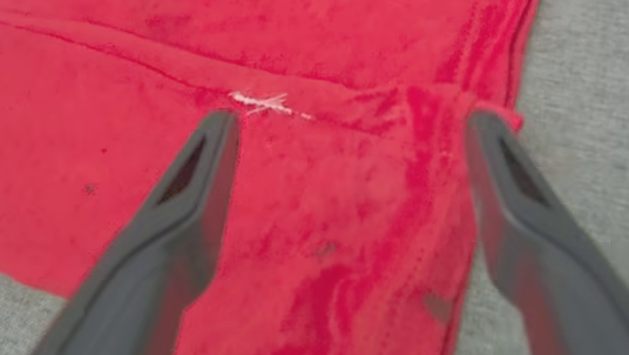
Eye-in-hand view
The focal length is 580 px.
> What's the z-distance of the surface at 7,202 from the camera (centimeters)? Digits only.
18.7
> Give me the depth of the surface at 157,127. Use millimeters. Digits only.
181
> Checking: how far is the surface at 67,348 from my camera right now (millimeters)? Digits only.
68
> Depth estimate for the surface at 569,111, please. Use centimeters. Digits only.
16.2
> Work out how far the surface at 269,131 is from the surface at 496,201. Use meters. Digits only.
0.098
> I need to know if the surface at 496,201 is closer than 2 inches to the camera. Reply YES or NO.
NO
